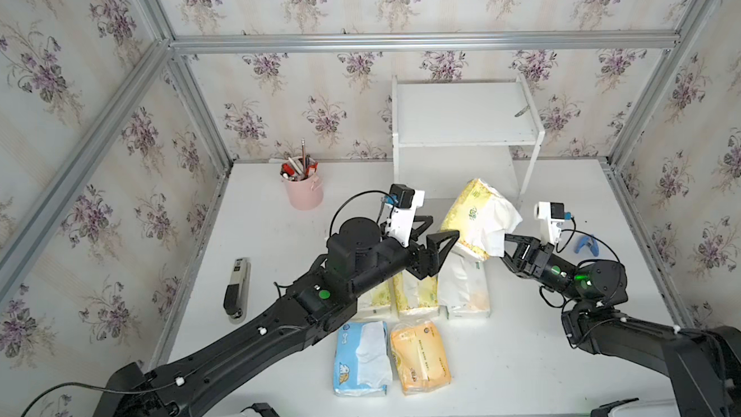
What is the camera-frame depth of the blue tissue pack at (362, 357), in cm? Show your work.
Real span ≈ 11.4 cm
Edges: (333, 357), (390, 357)
Span in the image = 390 - 333 = 57 px
Focal length ≈ 410 px
Depth = focal length · real span / span in the image = 410 · 11.4 / 57 = 82.0 cm
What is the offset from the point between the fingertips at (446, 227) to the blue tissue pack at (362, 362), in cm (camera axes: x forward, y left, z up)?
8.9, 15.5, -26.8
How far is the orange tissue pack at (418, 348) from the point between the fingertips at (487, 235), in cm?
29.1
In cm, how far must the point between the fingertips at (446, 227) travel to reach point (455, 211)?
3.2
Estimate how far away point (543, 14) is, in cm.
94.9
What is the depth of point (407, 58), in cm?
102.8
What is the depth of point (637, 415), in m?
0.587
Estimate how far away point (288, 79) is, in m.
1.059
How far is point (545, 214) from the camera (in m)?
0.722
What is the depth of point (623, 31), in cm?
97.6
